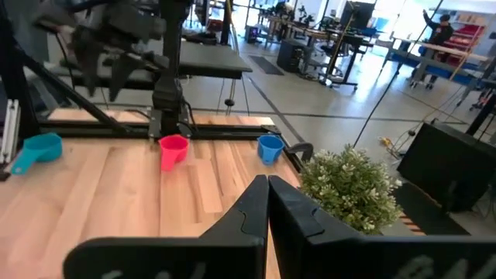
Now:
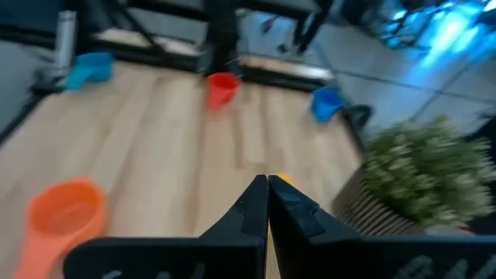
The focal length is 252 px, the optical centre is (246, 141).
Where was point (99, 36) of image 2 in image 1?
[47, 117]
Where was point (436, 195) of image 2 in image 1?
[358, 211]
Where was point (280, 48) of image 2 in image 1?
[224, 104]
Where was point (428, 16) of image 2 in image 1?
[350, 58]
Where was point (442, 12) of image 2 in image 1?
[360, 54]
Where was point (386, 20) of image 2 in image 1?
[317, 65]
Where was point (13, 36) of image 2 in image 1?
out of view
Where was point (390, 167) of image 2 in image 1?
[320, 193]
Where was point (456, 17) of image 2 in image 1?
[370, 57]
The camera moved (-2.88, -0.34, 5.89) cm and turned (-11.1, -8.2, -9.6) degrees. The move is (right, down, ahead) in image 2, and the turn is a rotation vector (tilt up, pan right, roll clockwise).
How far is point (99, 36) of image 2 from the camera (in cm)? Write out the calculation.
In image 1: (47, 117)
Lens distortion: small
Corrected for the turn = (47, 117) rotated by (11.1, 8.2, 9.6) degrees = (102, 42)
Shift in y = 42 - 36 = 6 px, too small to triangulate
Depth ~ 71.8 cm
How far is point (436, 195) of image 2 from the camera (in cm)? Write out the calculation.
In image 1: (358, 211)
Lens distortion: small
Corrected for the turn = (358, 211) rotated by (11.1, 8.2, 9.6) degrees = (388, 185)
Shift in x = 388 - 436 = -48 px
Pixels from centre = 388 - 246 = 142 px
Depth = (focal length * move right - pixels from centre * move ahead) / shift = (252 * (-2.88) - 142 * 5.89) / (-48) = (-725.76 - 836.38) / (-48) = -1562.14 / (-48) = 32.5 cm
